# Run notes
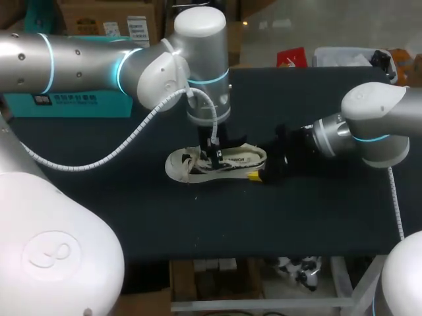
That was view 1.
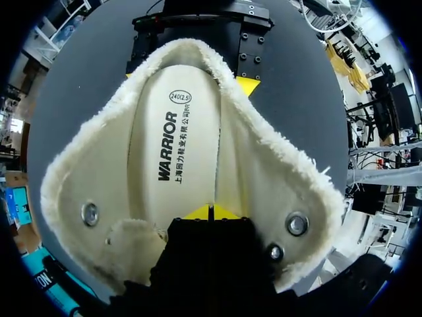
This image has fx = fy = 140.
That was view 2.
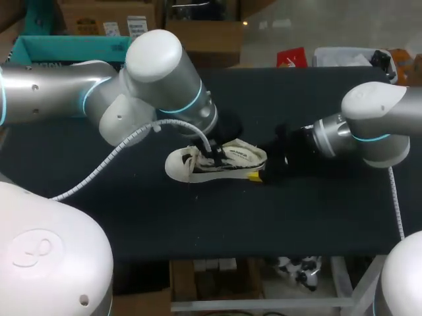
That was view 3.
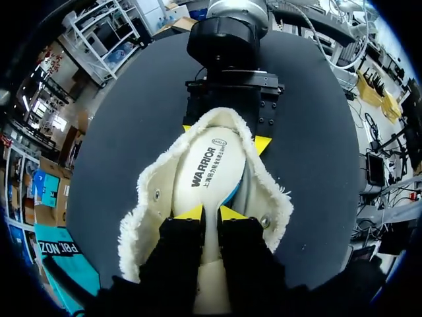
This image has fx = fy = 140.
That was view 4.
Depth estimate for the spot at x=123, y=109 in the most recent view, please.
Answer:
around 11.1 inches
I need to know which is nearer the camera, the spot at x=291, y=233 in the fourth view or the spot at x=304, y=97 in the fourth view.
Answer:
the spot at x=291, y=233 in the fourth view
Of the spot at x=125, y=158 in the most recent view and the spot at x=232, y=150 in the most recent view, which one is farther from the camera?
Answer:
the spot at x=125, y=158 in the most recent view
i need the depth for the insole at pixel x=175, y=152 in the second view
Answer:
around 3.9 inches
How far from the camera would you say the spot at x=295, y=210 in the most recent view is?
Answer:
around 5.7 inches
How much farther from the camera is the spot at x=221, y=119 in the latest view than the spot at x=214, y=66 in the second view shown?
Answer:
3.3 inches
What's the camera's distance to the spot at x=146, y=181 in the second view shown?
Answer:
around 3.7 inches
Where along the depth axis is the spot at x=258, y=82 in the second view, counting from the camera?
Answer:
around 3.8 inches
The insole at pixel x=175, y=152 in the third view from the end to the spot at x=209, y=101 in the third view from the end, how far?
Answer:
around 1.8 inches
